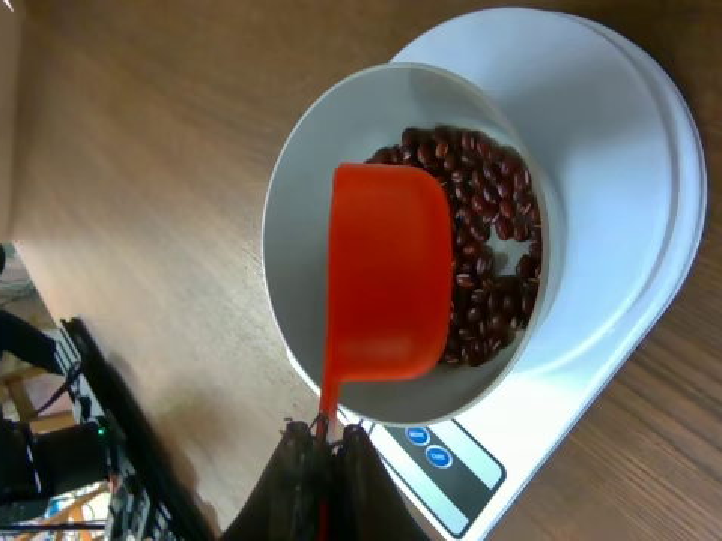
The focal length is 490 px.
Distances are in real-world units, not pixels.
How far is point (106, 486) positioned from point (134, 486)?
0.058 meters

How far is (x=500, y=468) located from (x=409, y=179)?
0.151 m

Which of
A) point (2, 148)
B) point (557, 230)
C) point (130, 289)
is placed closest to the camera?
point (557, 230)

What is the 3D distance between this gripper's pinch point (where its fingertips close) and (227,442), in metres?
0.330

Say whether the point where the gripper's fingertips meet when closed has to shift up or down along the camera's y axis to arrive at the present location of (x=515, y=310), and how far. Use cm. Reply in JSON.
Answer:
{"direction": "up", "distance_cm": 2.1}

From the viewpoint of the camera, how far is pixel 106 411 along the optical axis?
50.1cm

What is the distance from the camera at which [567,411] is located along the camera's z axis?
0.188 m

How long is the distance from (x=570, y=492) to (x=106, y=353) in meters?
0.517

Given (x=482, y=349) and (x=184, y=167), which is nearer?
(x=482, y=349)

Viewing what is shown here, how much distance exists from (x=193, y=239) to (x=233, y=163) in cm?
8.4

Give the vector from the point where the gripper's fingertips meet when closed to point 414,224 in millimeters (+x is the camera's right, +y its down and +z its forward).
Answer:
(16, -44, 8)

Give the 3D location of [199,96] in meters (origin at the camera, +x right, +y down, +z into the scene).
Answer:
(-0.131, -0.140, 0.387)

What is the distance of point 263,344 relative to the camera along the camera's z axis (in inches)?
13.75

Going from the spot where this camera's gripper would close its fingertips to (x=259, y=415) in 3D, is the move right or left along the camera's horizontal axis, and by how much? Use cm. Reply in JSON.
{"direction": "left", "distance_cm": 7.0}

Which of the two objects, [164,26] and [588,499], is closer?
[588,499]

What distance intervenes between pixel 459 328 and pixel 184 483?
0.371 meters

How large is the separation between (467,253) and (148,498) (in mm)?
410

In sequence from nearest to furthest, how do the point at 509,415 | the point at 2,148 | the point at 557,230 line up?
the point at 557,230 → the point at 509,415 → the point at 2,148

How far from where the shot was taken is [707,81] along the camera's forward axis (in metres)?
0.173

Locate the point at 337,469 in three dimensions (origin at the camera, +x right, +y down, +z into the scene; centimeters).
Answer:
(-0.4, 3.2, 7.8)

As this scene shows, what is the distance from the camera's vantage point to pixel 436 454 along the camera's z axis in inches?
9.18

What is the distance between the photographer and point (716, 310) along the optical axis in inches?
6.91

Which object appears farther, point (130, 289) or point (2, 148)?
point (2, 148)

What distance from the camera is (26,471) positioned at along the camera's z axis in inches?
16.14

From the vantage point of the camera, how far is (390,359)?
0.101 metres

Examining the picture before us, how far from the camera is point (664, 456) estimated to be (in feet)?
0.618

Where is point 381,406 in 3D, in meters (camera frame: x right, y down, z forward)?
(0.007, 0.048, 0.174)
